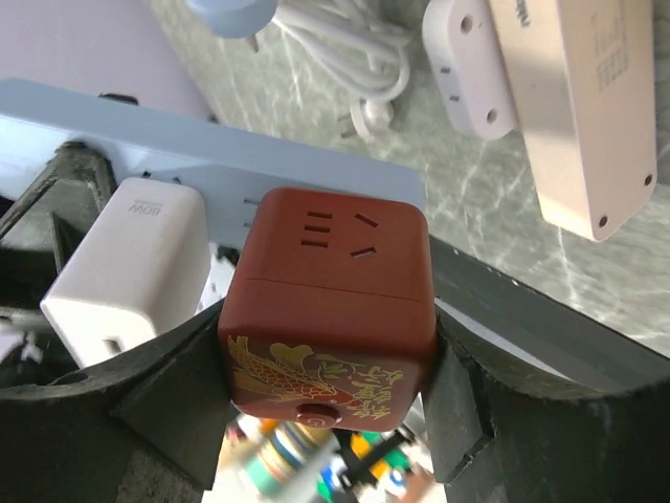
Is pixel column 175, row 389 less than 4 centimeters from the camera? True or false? False.
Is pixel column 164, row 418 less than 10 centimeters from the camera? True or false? True.
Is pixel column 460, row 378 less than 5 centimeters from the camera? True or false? False.
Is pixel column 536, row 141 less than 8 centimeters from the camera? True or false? False.
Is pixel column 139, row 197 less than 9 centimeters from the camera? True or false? False.
